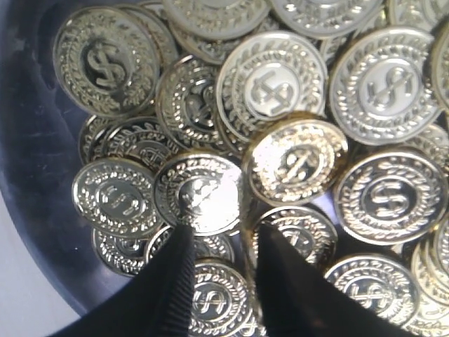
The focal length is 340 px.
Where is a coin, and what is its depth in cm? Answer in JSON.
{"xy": [105, 57], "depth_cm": 10.9}
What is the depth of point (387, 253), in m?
0.121
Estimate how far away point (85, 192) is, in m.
0.124
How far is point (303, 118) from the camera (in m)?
0.105
